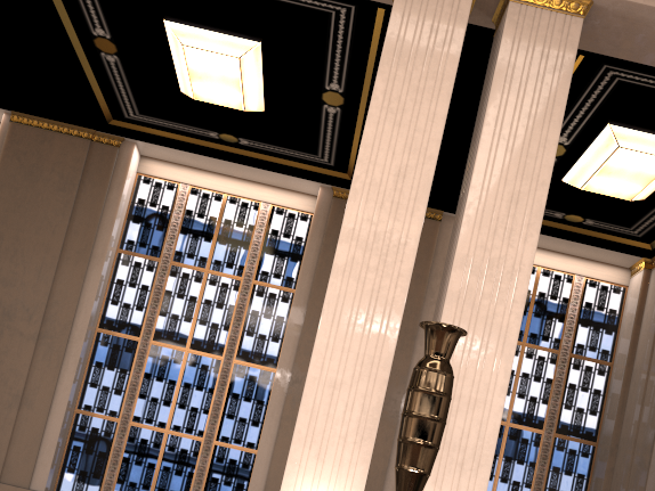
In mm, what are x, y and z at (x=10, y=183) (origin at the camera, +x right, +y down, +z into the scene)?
(-4933, -939, 15947)

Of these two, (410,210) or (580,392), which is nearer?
(410,210)

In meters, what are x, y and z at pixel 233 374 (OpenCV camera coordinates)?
(-1.51, 2.05, 15.95)

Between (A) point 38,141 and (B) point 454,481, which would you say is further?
(A) point 38,141

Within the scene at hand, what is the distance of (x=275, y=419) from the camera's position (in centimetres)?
1522

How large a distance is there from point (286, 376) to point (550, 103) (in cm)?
735

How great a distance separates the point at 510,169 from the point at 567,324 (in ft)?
25.5

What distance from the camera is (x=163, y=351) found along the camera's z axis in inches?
630

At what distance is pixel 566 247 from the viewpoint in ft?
53.8

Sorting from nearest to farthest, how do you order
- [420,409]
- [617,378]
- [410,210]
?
1. [420,409]
2. [410,210]
3. [617,378]

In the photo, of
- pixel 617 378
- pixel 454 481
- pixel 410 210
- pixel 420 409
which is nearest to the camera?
pixel 420 409

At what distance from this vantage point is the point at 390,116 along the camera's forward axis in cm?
929

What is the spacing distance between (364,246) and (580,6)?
9.94 ft

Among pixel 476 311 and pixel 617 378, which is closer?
pixel 476 311

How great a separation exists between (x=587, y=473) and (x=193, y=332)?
6.71 metres

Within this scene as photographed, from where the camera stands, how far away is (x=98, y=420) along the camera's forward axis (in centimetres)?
1566

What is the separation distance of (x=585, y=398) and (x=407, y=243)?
8296 mm

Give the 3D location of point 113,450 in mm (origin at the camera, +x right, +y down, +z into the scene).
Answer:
(-3372, 3215, 15535)

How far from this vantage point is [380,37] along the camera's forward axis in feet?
37.1

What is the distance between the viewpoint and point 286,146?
50.5 feet

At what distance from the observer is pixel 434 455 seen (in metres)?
7.17

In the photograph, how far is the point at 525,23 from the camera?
9580 mm

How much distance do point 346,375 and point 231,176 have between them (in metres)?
8.62
